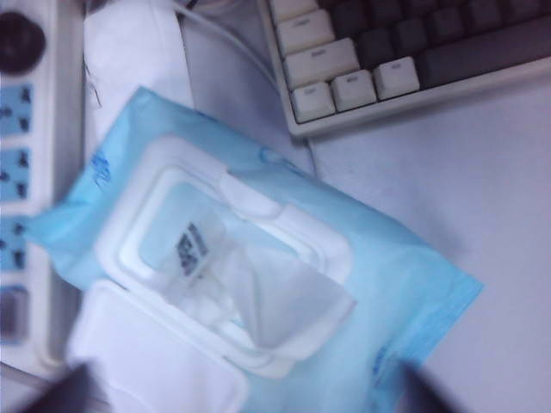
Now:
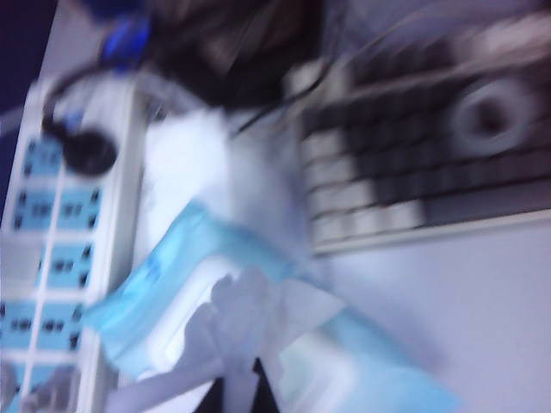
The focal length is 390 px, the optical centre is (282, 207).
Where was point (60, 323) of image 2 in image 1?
[1, 240]
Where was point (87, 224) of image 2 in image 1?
[18, 127]
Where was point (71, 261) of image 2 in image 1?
[4, 172]
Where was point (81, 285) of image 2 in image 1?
[20, 196]
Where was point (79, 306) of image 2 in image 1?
[20, 219]
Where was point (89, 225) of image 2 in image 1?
[22, 129]
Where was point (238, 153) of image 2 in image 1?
[190, 35]
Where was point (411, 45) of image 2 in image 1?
out of view
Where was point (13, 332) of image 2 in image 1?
out of view
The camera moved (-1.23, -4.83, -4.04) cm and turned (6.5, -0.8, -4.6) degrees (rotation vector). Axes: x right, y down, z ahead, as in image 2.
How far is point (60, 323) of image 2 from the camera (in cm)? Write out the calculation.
In image 1: (1, 240)
Lens distortion: small
Without the rotation = (1, 240) rotated by (-6.5, 0.8, 4.6) degrees = (2, 262)
Disparity in y = 262 - 323 = -61 px
Pixels from centre = 262 - 207 = 55 px
Depth = (focal length * move down - pixels from centre * move ahead) / disparity = (390 * (-4.83) - 55 * (-4.04)) / (-61) = (-1883.7 - (-222.2)) / (-61) = -1661.5 / (-61) = 27.2 cm
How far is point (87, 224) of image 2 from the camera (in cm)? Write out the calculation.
In image 1: (18, 127)
Lens distortion: small
Without the rotation = (18, 127) rotated by (-6.5, 0.8, 4.6) degrees = (36, 153)
Disparity in y = 153 - 224 = -71 px
Pixels from centre = 153 - 207 = -54 px
Depth = (focal length * move down - pixels from centre * move ahead) / disparity = (390 * (-4.83) - (-54) * (-4.04)) / (-71) = (-1883.7 - 218.16) / (-71) = -2101.86 / (-71) = 29.6 cm
